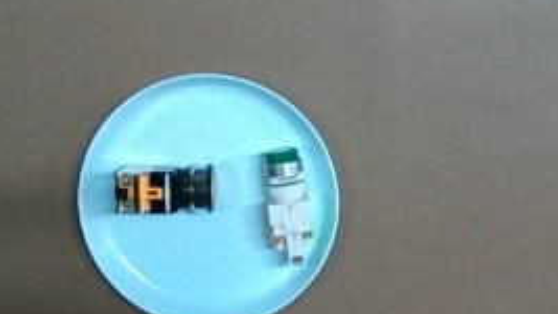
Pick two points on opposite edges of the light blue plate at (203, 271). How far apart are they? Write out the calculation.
Actual size ≈ 18.6 cm
Edges: (78, 200), (337, 200)
Size in pixels = 337 - 78 = 259 px
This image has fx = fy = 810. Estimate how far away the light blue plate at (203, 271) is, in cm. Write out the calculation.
Distance = focal length · actual size / size in pixels = 810 · 18.6 / 259 = 58.2 cm
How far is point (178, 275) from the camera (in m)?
0.601
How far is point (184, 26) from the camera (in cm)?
57.0
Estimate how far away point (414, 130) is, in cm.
58.4
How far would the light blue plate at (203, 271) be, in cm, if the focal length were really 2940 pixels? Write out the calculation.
Distance = focal length · actual size / size in pixels = 2940 · 18.6 / 259 = 211.1 cm
